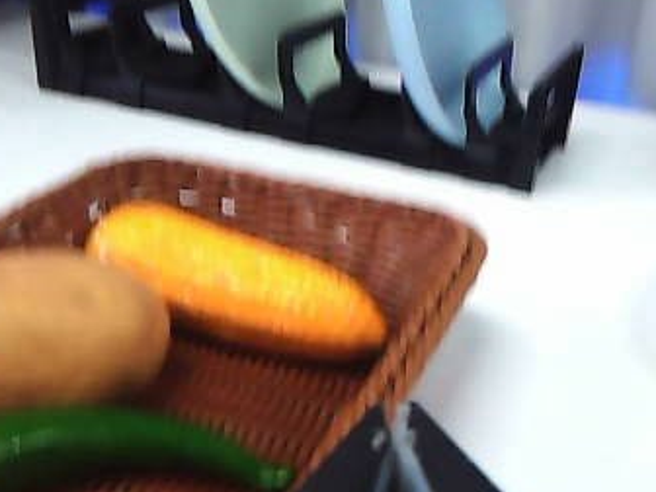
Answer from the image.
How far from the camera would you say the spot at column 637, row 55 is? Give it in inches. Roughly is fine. About 30 in
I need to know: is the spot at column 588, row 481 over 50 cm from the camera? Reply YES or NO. NO
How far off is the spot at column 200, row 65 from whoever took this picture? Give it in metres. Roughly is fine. About 0.74 m
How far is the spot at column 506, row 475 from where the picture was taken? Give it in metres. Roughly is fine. About 0.33 m
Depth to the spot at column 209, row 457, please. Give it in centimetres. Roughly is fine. About 30 cm
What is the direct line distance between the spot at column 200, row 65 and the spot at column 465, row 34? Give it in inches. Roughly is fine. About 9 in
